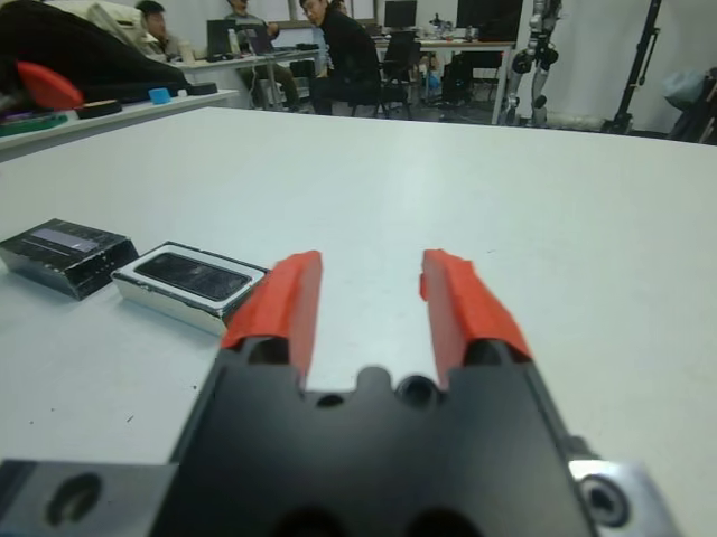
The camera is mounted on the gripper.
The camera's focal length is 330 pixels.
(1) Give me the depth of the spot at (592,142). (Unit: centimetres) Use a full sentence.
Solution: From where the picture was taken, the spot at (592,142) is about 52.5 centimetres away.
(2) Camera-wise, the spot at (44,34) or the lid @ (65,255), which is closer? Use a full sentence.
Solution: Comparing the spot at (44,34) and the lid @ (65,255), the smaller distance from the camera belongs to the lid @ (65,255).
(3) I need to know which of the spot at (221,29) and the spot at (622,257) is farther from the camera. Use a full sentence.
Solution: Between the spot at (622,257) and the spot at (221,29), the one that lies farther from the camera is the spot at (221,29).
(4) The spot at (624,304) and the spot at (121,151): how much farther off is the second one, in centimetres? Use a full sentence.
Solution: How much farther the spot at (121,151) is than the spot at (624,304) from the camera: 38.7 centimetres.
(5) how far between the spot at (121,151) and the lid @ (65,255)
(Unit: centimetres) Use a full sentence.
Solution: As the crow flies, the spot at (121,151) to the lid @ (65,255) is 47.7 centimetres.
(6) Give me the range from the camera to the spot at (393,58). (Unit: centimetres) Use a full sentence.
Solution: From where the picture was taken, the spot at (393,58) is about 247.7 centimetres away.
